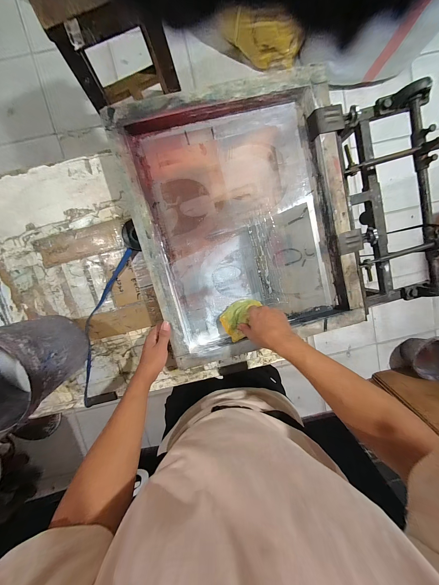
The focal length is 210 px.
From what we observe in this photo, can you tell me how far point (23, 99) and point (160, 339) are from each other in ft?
5.71

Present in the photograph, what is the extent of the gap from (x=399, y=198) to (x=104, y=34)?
146.3 centimetres

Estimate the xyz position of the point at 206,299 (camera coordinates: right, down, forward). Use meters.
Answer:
(-0.031, 0.018, 0.538)

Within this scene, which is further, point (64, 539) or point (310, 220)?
point (310, 220)

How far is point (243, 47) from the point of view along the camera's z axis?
113.5cm

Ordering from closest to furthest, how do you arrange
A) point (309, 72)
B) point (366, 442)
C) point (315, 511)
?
point (315, 511)
point (366, 442)
point (309, 72)

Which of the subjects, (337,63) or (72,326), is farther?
(337,63)

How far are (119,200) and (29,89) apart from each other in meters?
1.43

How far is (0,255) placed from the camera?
546 mm

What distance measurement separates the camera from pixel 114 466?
12.82 inches

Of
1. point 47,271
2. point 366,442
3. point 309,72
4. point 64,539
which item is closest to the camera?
point 64,539

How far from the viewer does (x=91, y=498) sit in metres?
0.29

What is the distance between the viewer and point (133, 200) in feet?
1.55

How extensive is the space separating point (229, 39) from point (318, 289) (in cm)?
142.1

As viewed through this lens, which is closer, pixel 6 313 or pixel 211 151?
pixel 211 151

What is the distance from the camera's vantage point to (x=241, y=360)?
1.920 ft

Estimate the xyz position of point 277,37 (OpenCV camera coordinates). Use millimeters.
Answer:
(287, -1237, 1066)

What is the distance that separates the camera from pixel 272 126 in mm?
501

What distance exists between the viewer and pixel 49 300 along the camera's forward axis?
0.56 m

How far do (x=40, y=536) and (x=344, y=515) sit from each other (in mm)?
331

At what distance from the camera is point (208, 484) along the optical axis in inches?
9.80

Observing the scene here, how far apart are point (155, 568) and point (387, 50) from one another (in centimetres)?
181.5

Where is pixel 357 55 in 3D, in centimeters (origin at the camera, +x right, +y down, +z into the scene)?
(67.3, -114.9, 104.9)
